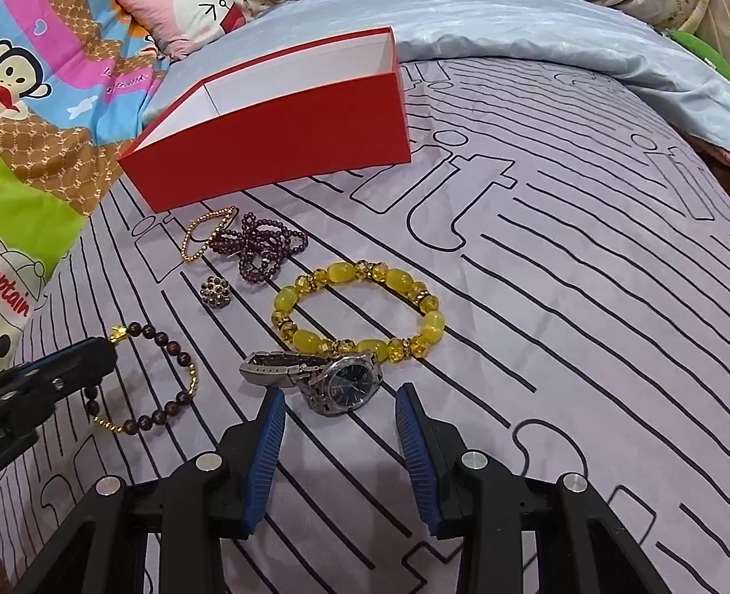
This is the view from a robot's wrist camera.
(1) In this image, is the point at 248,496 over 10 centimetres away from the camera?
Solution: no
(2) Of the point at 408,324 and the point at 144,487, which one is farther from the camera?
Solution: the point at 408,324
(3) Report the point-to-point distance between the point at 55,418 and the point at 248,496. Write numbers in words.
Solution: twenty-two centimetres
(4) How far from the camera would you say the point at 55,418 is? Write numbers in words.
Solution: sixteen centimetres
(5) What distance separates the point at 489,324 from the point at 123,336? Write numbers in words.
Solution: eighteen centimetres
(6) Which is closer to the camera if you compare the point at 302,238 and the point at 123,336?
Solution: the point at 123,336
(7) In this picture, how far from the camera is the point at 489,324? Write numbers in words.
Solution: fifteen centimetres
